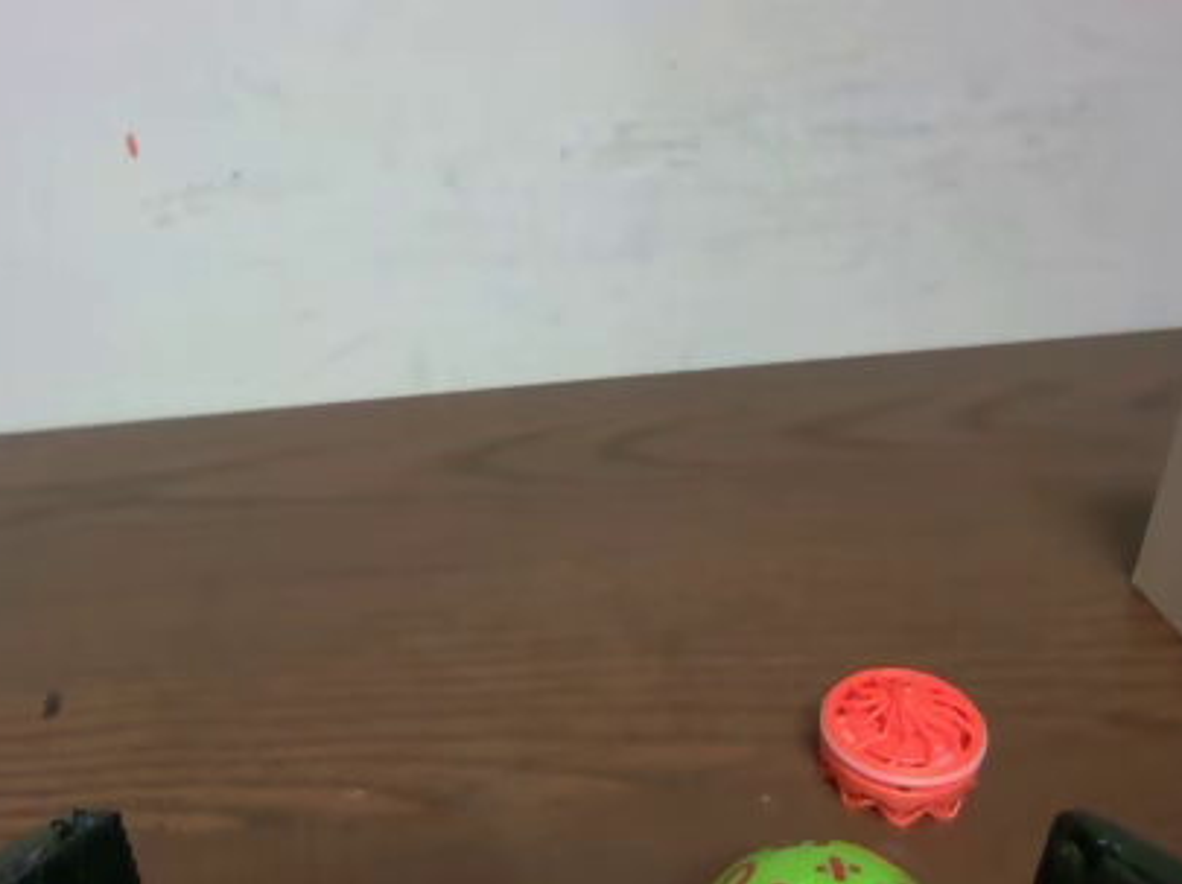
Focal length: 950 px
- Picture the camera frozen in place: which way must the orange disc move to reach the horizontal centre of the image?
- left
- Is the width of the orange disc shorter than 7.3 cm? Write 1 for yes and 0 for no.
- 1
